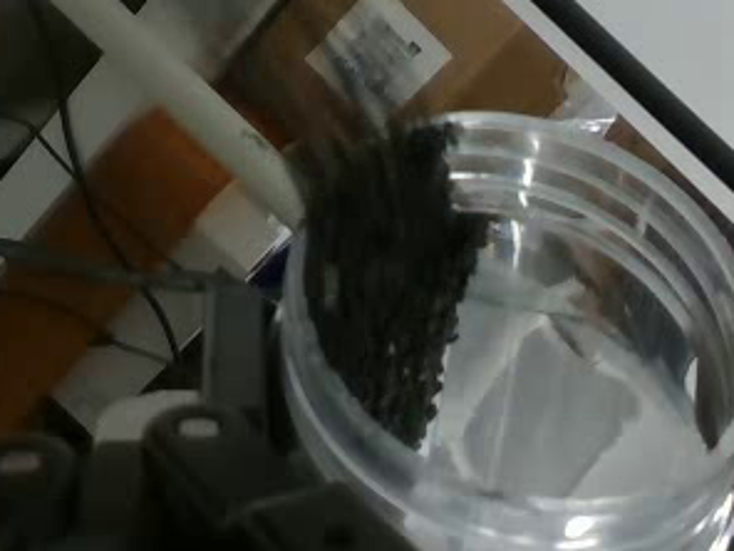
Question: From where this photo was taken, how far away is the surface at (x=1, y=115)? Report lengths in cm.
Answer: 177 cm

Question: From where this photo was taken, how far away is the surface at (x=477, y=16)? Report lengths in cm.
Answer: 132 cm

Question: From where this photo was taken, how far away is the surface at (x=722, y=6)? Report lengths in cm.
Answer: 110 cm

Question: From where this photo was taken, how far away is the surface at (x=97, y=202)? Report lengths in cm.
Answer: 129 cm

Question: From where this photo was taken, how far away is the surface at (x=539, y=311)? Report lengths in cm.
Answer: 22 cm

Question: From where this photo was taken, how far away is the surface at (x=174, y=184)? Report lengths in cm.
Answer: 127 cm

